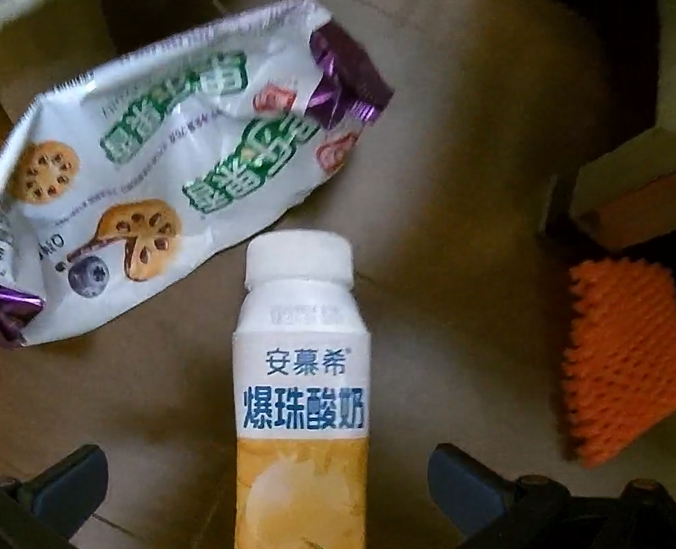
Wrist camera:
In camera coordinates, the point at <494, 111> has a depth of 254 mm.
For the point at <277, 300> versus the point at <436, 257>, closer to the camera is the point at <277, 300>.
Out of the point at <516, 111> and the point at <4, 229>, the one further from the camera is the point at <516, 111>.
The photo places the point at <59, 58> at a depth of 137 mm.
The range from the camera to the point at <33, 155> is 144 mm.
